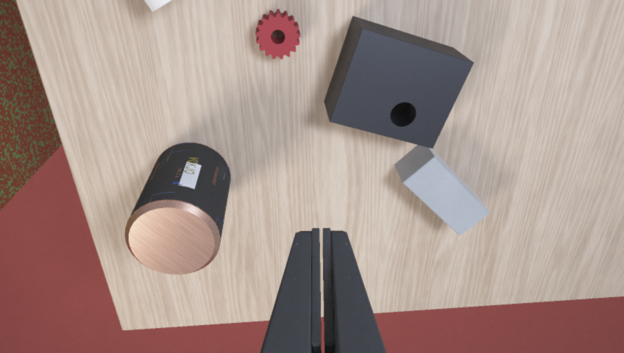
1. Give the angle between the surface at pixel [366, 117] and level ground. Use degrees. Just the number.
0
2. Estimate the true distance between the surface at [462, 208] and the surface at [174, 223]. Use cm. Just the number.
27.5
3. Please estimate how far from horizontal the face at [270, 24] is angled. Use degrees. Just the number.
0
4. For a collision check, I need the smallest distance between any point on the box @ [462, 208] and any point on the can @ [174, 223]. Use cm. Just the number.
16.5
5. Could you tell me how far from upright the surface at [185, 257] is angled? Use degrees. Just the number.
90
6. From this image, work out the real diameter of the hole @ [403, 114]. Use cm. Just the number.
2.2
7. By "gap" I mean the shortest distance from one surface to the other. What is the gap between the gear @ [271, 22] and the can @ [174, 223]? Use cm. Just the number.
10.8
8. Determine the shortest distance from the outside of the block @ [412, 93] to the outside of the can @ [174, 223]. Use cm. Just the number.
11.2
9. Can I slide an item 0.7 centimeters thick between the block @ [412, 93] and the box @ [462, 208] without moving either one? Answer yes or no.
Yes
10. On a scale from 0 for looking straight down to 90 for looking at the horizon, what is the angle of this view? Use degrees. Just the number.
30
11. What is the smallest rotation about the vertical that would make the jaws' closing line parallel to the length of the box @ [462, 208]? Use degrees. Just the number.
46
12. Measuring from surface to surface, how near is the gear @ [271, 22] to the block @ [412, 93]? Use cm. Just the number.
3.9
